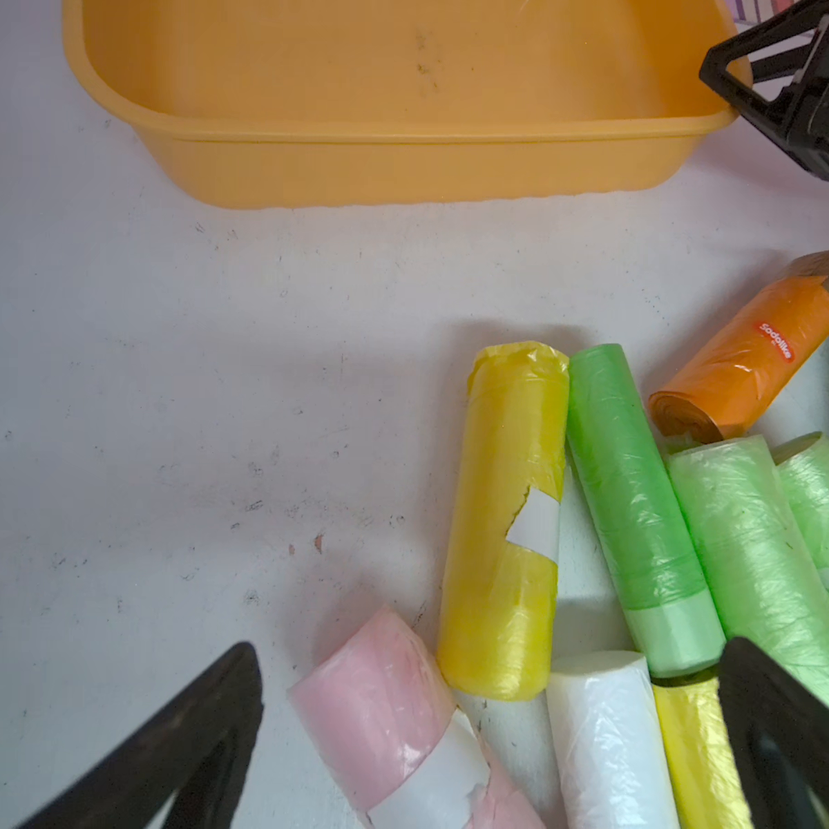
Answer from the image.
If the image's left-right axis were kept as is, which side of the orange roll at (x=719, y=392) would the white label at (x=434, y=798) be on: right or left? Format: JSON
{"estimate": "left"}
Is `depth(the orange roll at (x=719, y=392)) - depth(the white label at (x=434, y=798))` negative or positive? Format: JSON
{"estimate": "positive"}
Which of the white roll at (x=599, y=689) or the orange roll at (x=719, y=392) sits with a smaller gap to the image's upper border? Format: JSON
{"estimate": "the orange roll"}
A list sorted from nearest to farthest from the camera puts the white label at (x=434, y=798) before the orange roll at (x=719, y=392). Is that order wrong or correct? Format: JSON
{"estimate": "correct"}
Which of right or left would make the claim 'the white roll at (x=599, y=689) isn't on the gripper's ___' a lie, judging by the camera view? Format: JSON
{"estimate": "right"}
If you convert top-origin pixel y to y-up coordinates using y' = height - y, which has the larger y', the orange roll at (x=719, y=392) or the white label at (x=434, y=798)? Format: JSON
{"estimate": "the orange roll"}
